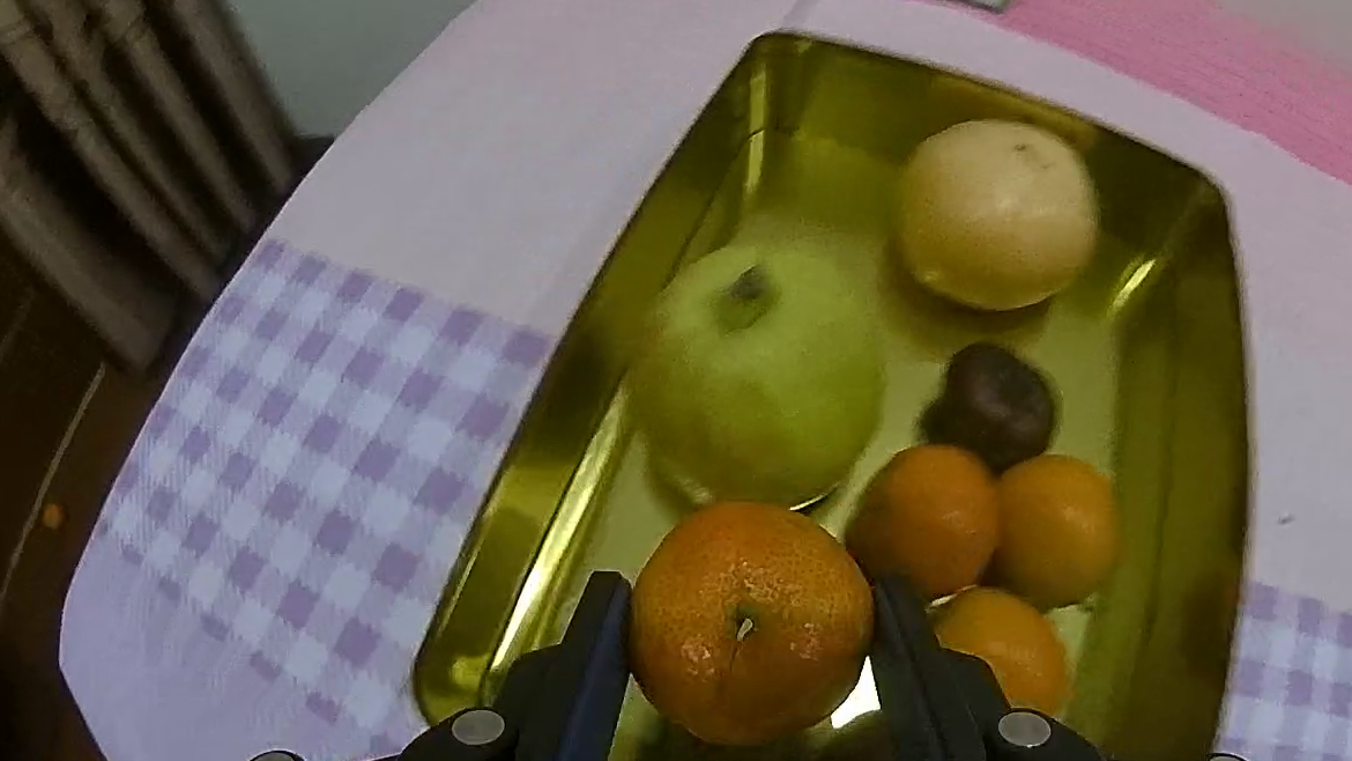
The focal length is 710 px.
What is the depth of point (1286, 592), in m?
0.18
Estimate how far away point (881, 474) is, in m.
0.17
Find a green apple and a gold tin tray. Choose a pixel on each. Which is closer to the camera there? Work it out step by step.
Green apple: at (759, 372), depth ≈ 14.8 cm
Gold tin tray: at (811, 127), depth ≈ 25.2 cm
Depths: 14.8 < 25.2
Closer to the camera: green apple
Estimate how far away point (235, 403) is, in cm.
20.7
